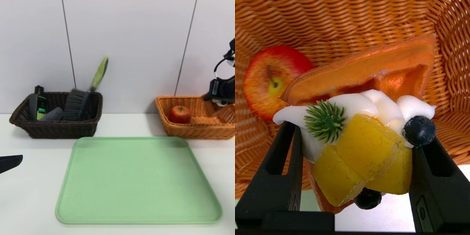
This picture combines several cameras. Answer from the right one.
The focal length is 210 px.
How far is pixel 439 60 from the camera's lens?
253 millimetres

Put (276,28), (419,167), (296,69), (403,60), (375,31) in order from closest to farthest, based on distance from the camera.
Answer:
(419,167) → (403,60) → (296,69) → (276,28) → (375,31)

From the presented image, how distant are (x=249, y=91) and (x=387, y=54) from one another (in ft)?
0.470

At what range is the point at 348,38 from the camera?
26.4cm

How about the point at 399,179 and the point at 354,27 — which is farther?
the point at 354,27

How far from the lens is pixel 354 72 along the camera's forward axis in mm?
112

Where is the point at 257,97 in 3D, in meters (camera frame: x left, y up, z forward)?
(0.091, 0.019, 0.195)

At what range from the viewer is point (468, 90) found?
224 mm

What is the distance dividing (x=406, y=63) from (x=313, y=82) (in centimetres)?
5.0

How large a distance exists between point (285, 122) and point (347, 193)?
1.95 inches

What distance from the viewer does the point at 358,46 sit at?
10.34 inches

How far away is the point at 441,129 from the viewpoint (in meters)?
0.223

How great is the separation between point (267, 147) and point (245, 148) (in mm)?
30

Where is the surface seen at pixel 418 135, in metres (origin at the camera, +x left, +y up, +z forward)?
(-0.027, -0.008, 0.092)

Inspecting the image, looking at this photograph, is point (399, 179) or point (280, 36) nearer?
point (399, 179)

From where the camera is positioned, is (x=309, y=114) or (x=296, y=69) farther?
(x=296, y=69)

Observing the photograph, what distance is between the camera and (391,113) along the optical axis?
3.82 inches

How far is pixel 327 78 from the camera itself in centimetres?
11.4

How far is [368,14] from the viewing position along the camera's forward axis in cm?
24.1

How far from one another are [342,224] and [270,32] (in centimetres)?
25.0

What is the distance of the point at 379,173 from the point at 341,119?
29mm

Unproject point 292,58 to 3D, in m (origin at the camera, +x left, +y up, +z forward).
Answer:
(0.057, 0.056, 0.195)

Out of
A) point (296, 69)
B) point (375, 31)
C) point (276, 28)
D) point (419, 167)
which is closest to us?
point (419, 167)
